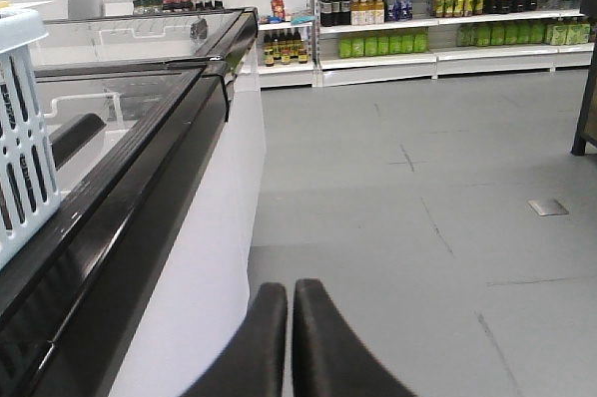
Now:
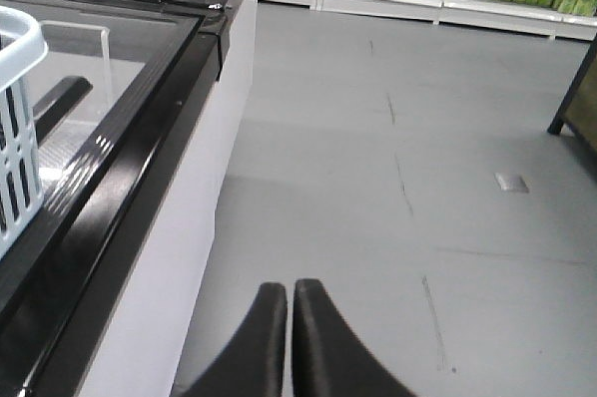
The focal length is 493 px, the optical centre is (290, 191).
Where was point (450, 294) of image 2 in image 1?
[511, 325]
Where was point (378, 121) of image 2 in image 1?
[397, 171]
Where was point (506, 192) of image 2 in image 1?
[545, 217]
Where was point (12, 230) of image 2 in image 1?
[30, 219]
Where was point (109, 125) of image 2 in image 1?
[123, 145]
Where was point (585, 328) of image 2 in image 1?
out of view
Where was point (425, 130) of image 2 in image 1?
[446, 171]
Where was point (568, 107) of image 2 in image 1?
[586, 124]
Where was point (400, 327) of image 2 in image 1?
[465, 367]
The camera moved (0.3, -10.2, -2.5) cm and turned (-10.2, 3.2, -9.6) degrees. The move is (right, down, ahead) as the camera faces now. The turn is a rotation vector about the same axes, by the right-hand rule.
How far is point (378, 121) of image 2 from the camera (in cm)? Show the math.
Match in image 1: (397, 171)
Lens distortion: small
Corrected for the turn = (397, 171) rotated by (10.2, -3.2, 9.6) degrees = (380, 99)
Parallax in y = 99 - 121 = -22 px
Pixels from centre = 99 - 191 = -92 px
Depth = (focal length * move down - pixels from centre * move ahead) / parallax = (493 * (-10.2) - (-92) * (-2.5)) / (-22) = (-5028.6 - 230) / (-22) = -5258.6 / (-22) = 239.0 cm
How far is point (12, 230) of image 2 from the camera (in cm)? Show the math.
Match in image 1: (30, 219)
Lens distortion: small
Corrected for the turn = (30, 219) rotated by (10.2, -3.2, 9.6) degrees = (-4, 82)
Parallax in y = 82 - 230 = -148 px
Pixels from centre = 82 - 191 = -109 px
Depth = (focal length * move down - pixels from centre * move ahead) / parallax = (493 * (-10.2) - (-109) * (-2.5)) / (-148) = (-5028.6 - 272.5) / (-148) = -5301.1 / (-148) = 35.8 cm
